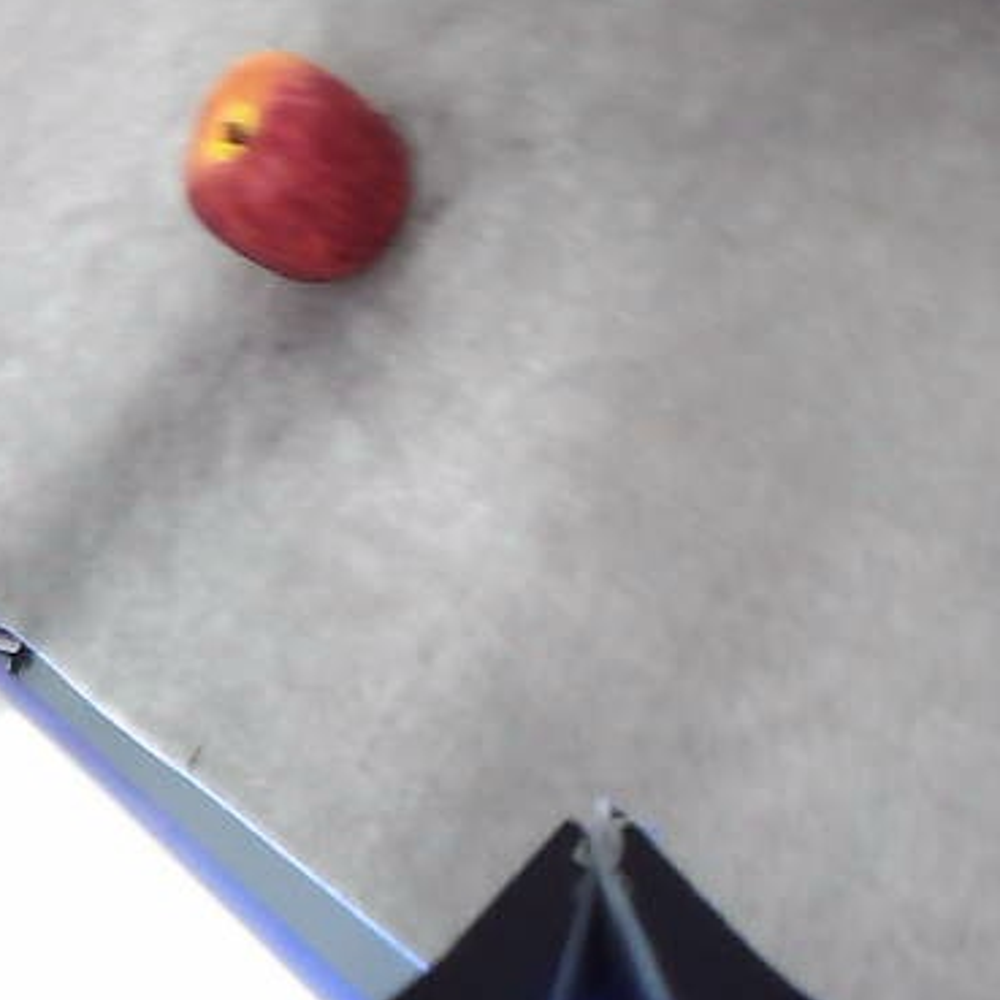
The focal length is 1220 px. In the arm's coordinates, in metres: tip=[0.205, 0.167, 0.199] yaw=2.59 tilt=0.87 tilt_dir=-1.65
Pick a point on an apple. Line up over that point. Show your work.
Apple: at (299, 169)
Where the gripper would land: (982, 992)
Error right in the picture ≈ -0.184 m
Error up in the picture ≈ 0.263 m
Picture right, in the arm's axes = (cos(yaw), sin(yaw)) = (cos(2.59), sin(2.59)) = (-0.852, 0.524)
Picture up, in the arm's axes = (-sin(yaw), cos(yaw)) = (-0.524, -0.852)
Move = error right * picture right + error up * picture up = -0.184 * (-0.852, 0.524) + 0.263 * (-0.524, -0.852) = (0.019, -0.320) m
Target = tip + move = (0.205, 0.167) + (0.019, -0.320) = (0.224, -0.153) m
Length of the move = sqrt(0.019^2 + (-0.320)^2) = 0.321 m
Lined up to begin with (within 0.02 m)? 0.321 >= 0.02, so no
